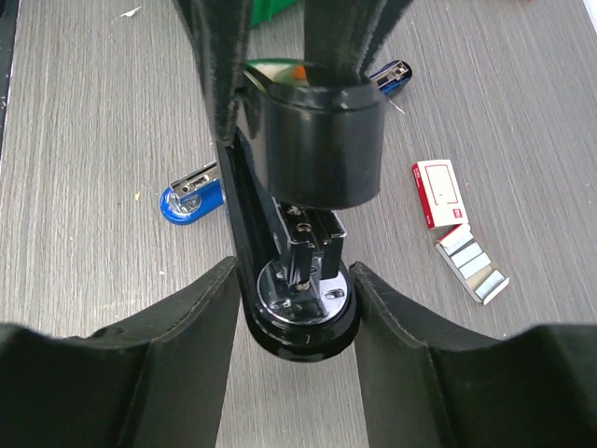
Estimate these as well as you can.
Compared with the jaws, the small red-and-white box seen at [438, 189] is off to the right.
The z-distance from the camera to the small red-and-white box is 36 cm.
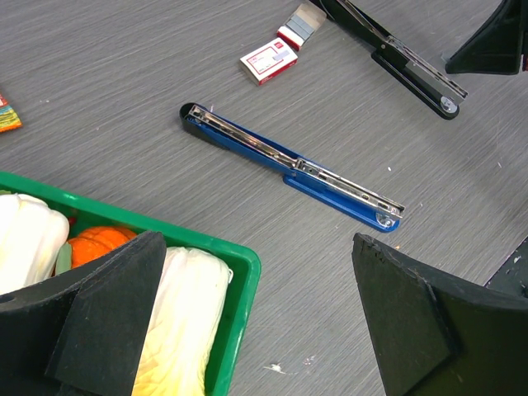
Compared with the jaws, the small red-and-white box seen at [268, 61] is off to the right.
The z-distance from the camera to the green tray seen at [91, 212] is 27 cm.
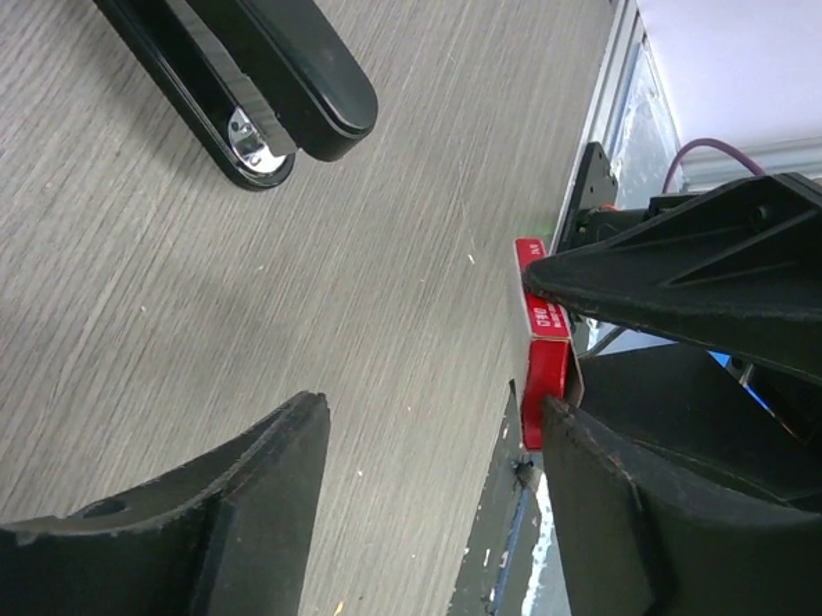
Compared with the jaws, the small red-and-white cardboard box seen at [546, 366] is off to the right.
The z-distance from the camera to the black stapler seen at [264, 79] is 18 cm.
